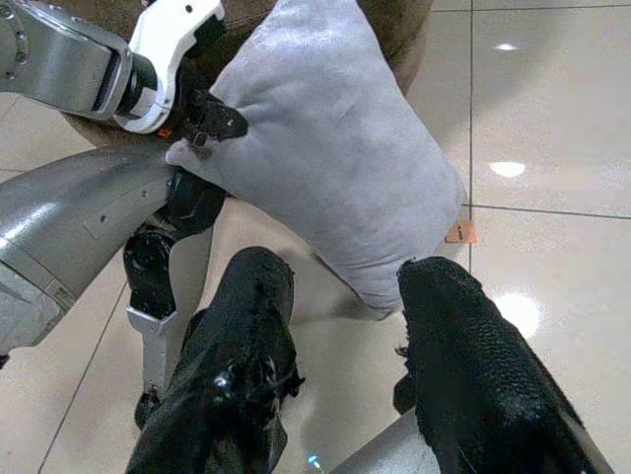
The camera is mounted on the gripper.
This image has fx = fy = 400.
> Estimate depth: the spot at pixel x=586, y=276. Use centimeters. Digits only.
60.0
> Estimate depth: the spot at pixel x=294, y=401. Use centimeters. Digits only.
59.0
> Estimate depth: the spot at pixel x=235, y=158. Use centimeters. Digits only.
40.9
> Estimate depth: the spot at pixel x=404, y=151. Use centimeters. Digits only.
49.0
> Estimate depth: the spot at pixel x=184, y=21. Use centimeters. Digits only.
31.0
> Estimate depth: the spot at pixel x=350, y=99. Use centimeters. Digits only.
41.0
